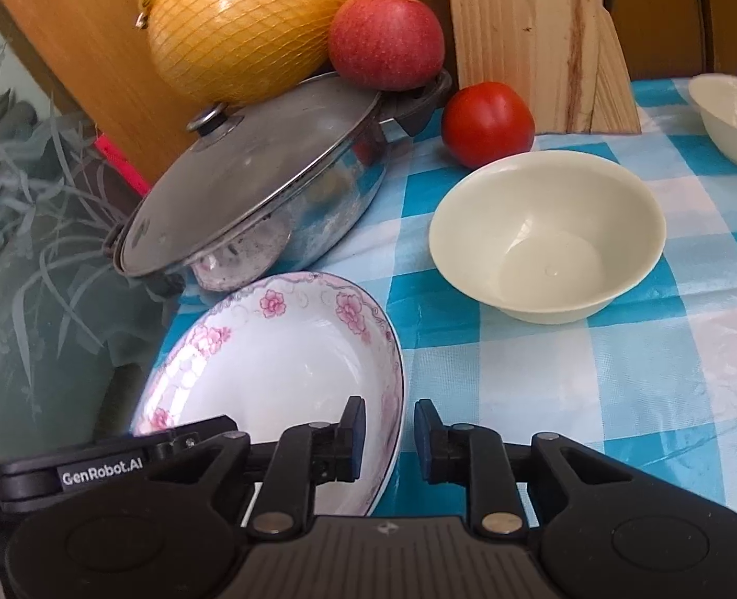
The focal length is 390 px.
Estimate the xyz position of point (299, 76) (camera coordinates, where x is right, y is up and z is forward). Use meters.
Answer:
(-0.057, 0.178, 0.272)

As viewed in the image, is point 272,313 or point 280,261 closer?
point 272,313

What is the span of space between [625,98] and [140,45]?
0.506 m

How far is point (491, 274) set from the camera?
0.204 meters

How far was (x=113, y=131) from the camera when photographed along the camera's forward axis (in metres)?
0.446

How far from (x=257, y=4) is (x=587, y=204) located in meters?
0.245

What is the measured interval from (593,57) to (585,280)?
176 millimetres

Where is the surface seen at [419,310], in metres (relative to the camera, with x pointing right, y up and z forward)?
(0.029, -0.006, 0.222)

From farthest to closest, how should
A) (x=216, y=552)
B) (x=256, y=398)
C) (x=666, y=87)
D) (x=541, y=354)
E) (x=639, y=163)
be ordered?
(x=666, y=87) → (x=639, y=163) → (x=256, y=398) → (x=541, y=354) → (x=216, y=552)

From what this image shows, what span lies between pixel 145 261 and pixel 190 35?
0.529 ft

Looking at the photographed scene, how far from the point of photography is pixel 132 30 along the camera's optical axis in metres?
0.317

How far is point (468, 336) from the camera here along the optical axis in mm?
197

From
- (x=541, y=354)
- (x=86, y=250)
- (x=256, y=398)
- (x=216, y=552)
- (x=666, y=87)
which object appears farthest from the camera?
(x=86, y=250)

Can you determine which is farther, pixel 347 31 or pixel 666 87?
pixel 666 87

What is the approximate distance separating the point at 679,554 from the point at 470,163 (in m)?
0.271

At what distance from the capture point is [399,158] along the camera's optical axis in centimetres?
33.7

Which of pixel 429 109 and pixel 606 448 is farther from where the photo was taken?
pixel 429 109

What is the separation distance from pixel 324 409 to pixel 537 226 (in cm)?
15.4

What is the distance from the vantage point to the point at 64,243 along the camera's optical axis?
525mm

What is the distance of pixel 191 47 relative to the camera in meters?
0.209

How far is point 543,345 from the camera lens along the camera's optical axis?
175 millimetres

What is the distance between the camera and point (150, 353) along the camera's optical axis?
0.684 meters

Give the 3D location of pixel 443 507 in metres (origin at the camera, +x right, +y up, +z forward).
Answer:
(0.031, -0.089, 0.148)
